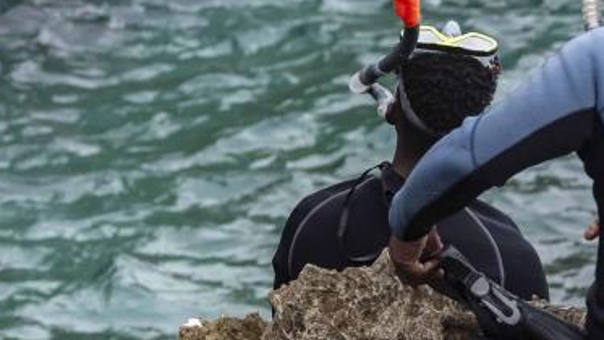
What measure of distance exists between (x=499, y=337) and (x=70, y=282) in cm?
794

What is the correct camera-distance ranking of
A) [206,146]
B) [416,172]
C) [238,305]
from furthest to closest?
1. [206,146]
2. [238,305]
3. [416,172]

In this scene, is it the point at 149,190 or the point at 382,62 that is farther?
the point at 149,190

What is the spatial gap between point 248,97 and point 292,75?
1.77 ft

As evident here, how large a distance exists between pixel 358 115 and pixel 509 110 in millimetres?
11312

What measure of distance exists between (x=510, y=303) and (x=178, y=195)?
30.8 ft

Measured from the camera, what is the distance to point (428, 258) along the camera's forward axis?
8.41 metres

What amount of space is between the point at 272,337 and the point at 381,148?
9.59 metres

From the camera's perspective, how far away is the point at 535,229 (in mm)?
16519

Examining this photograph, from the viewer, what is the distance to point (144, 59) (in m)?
20.3

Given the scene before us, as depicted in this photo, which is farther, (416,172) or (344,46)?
(344,46)

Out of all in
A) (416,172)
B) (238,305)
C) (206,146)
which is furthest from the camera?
(206,146)

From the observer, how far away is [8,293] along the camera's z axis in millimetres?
15926

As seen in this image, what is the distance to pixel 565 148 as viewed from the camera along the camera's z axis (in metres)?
7.59

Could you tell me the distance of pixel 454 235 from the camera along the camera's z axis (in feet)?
30.6

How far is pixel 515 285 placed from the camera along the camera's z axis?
9.54 m

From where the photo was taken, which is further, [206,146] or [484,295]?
[206,146]

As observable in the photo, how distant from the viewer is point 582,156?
25.8 ft

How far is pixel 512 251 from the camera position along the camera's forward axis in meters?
9.53

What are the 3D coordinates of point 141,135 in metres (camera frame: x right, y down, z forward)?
(-0.89, -0.19, 18.70)

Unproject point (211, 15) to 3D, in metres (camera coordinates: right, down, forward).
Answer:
(-0.57, -0.98, 21.25)

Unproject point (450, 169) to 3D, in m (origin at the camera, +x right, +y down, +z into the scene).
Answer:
(0.34, 0.00, 7.68)

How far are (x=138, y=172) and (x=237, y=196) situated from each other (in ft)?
2.42
